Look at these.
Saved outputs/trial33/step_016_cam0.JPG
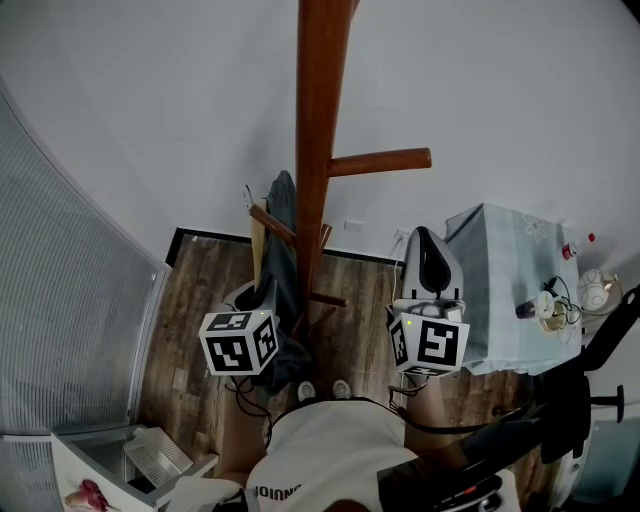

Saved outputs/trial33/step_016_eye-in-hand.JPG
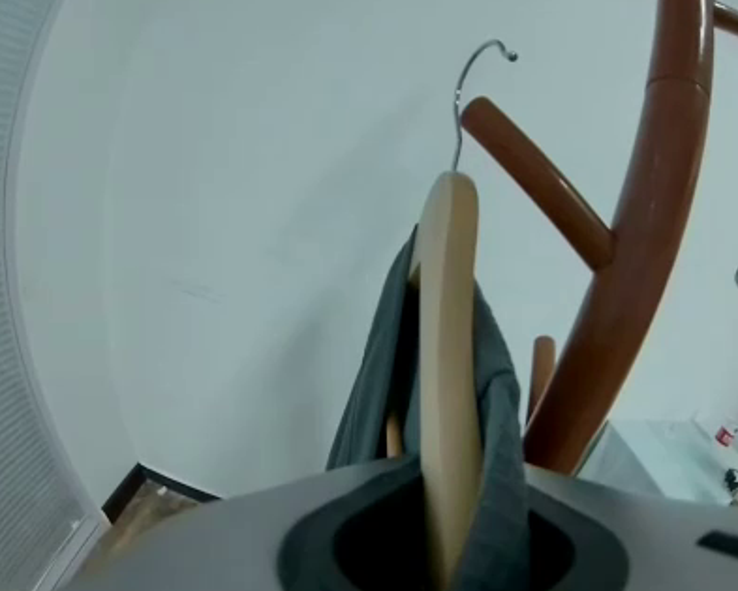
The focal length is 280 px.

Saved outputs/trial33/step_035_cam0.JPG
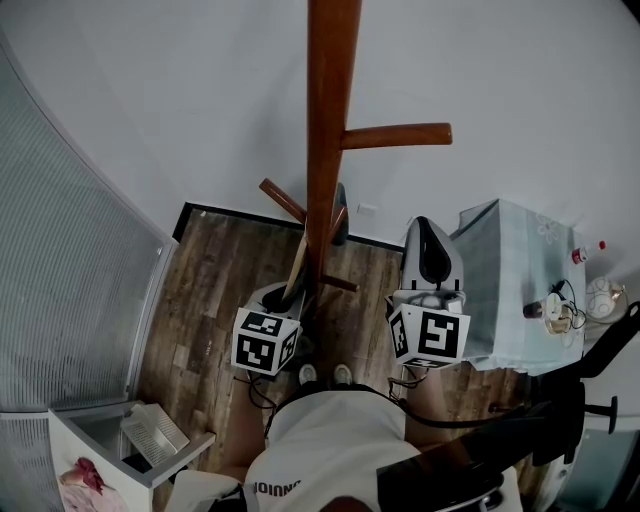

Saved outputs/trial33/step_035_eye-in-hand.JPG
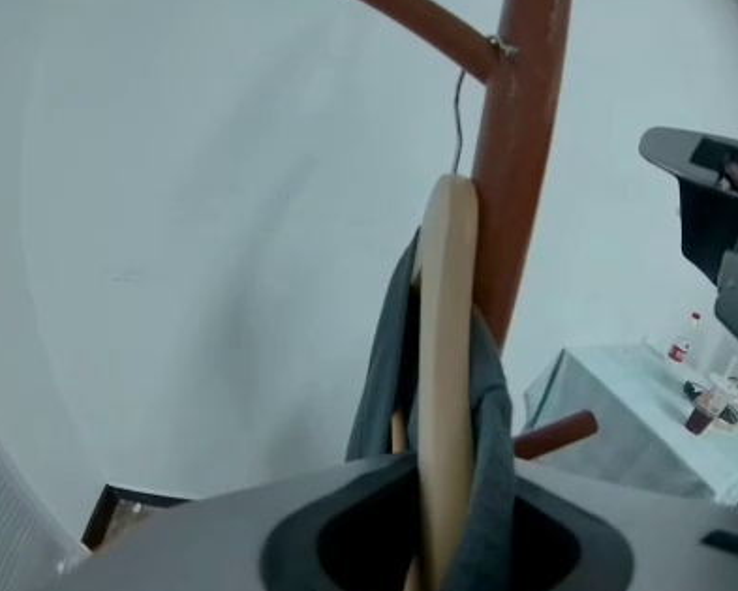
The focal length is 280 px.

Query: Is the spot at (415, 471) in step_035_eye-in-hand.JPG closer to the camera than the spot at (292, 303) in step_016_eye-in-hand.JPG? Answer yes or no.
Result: Yes
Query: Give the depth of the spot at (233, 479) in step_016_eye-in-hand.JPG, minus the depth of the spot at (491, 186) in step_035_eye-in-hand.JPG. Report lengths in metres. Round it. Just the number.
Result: 0.65
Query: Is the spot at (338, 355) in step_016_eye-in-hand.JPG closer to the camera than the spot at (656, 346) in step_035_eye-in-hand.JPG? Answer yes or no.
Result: Yes
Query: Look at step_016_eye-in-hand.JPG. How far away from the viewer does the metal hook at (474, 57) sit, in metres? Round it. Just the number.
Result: 0.42
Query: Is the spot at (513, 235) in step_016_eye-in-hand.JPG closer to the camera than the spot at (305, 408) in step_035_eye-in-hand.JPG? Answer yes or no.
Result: Yes
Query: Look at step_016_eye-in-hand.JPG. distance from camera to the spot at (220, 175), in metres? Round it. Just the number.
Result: 0.54
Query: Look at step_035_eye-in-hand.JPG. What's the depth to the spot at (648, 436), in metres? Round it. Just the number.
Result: 0.42
